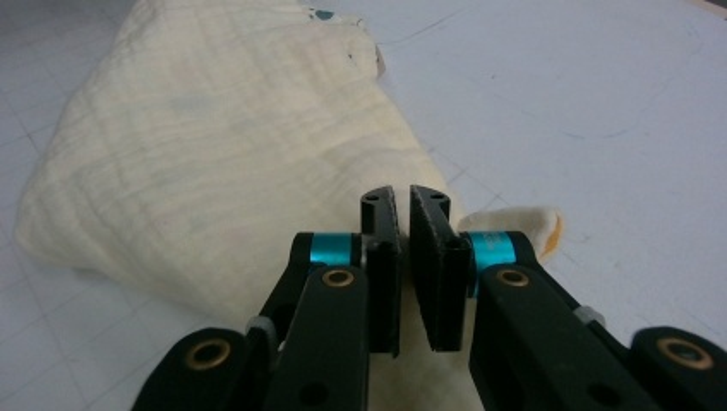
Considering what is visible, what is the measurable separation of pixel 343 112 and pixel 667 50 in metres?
0.224

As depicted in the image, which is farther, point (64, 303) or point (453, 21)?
point (453, 21)

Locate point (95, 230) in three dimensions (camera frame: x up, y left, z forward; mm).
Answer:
(-8, 88, 121)

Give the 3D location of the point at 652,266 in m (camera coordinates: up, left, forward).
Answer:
(-0.026, -0.120, 0.153)

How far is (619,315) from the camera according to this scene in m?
0.141

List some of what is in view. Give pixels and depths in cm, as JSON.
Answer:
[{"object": "cloth", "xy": [215, 146], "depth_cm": 17.1}]

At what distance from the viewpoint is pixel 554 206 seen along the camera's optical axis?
0.551ft

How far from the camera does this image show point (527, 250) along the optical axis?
0.264 feet

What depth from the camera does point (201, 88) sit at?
186 mm

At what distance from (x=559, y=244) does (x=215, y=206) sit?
14.2cm

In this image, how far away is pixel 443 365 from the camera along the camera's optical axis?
106 mm

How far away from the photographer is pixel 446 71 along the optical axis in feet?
0.727

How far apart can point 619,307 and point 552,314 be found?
109 millimetres

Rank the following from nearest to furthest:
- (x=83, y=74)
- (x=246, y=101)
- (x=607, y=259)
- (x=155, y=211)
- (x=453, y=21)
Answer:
1. (x=155, y=211)
2. (x=607, y=259)
3. (x=246, y=101)
4. (x=83, y=74)
5. (x=453, y=21)

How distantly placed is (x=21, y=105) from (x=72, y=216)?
0.394 ft

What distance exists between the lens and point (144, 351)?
0.416 feet

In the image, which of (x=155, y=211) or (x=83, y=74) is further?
(x=83, y=74)

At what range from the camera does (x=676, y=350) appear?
2.13 inches
